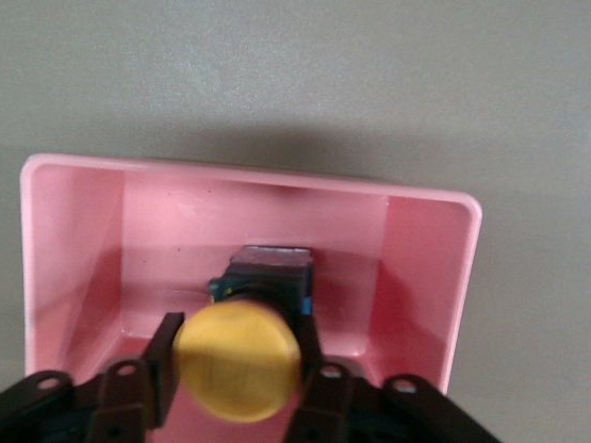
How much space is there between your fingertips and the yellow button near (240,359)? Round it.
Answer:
About 5 cm.
